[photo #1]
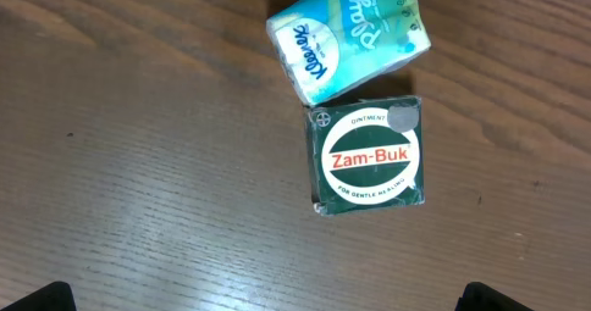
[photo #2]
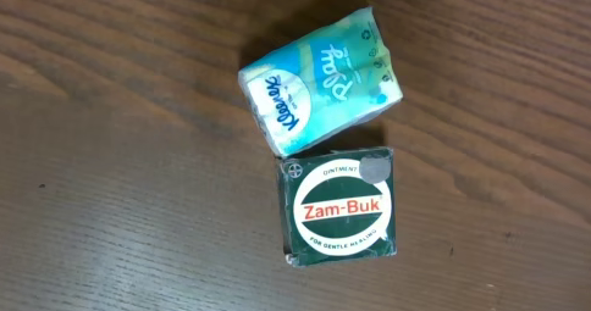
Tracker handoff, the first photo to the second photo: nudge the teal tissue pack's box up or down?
Down
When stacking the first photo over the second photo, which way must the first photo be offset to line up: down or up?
Down
